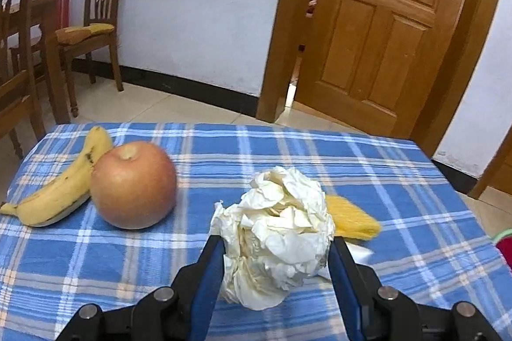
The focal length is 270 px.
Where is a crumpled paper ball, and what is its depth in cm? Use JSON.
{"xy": [279, 230], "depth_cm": 10.6}
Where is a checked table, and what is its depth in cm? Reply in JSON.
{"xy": [414, 190], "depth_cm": 31.6}
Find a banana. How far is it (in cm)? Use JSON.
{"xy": [64, 190], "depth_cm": 17.0}
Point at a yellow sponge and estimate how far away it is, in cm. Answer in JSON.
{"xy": [353, 221], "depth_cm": 20.5}
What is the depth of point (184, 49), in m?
1.348
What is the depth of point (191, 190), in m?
0.243
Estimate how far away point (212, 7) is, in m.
1.162
